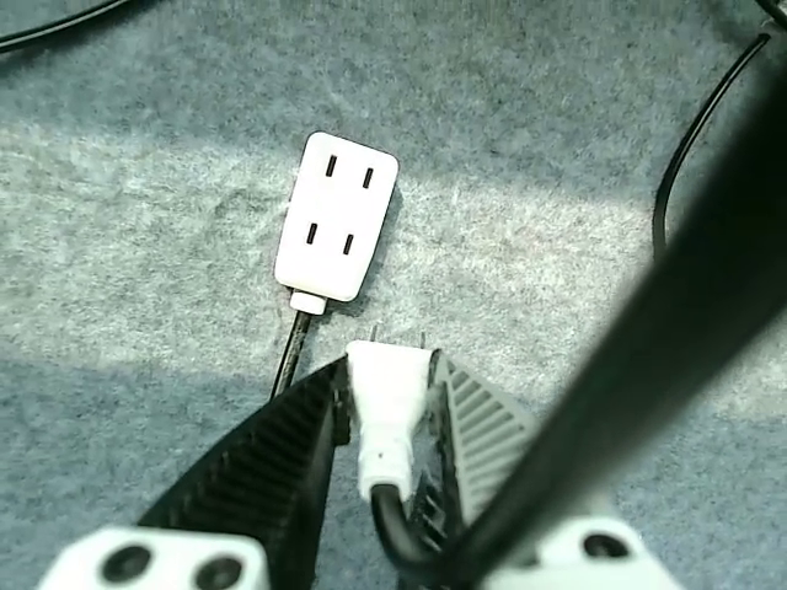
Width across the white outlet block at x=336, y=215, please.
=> around 3.4 centimeters
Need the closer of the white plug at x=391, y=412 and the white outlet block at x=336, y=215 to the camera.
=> the white plug
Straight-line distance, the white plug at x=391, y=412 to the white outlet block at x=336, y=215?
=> around 9.0 centimeters
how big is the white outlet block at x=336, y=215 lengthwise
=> around 5.5 centimeters
